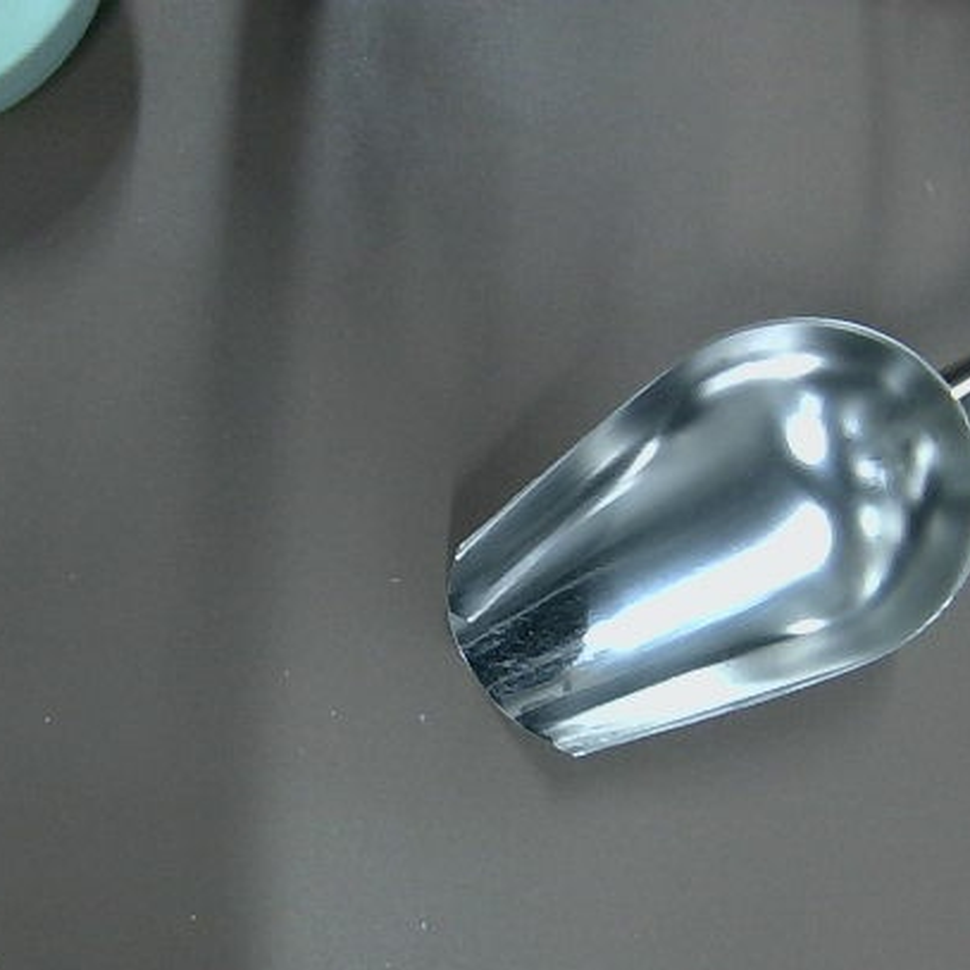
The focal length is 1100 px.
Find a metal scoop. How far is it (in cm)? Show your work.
Pixel: (730, 537)
Endpoints: (737, 333), (855, 668)
Apparent span = √((855 − 737)² + (668 − 333)²) = 355 px
Actual span ≈ 9.7 cm
Distance = focal length × actual span / apparent span = 1100 × 9.7 / 355 = 30.1 cm
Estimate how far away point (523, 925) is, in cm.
33.3
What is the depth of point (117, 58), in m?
0.34
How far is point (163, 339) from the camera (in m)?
0.34
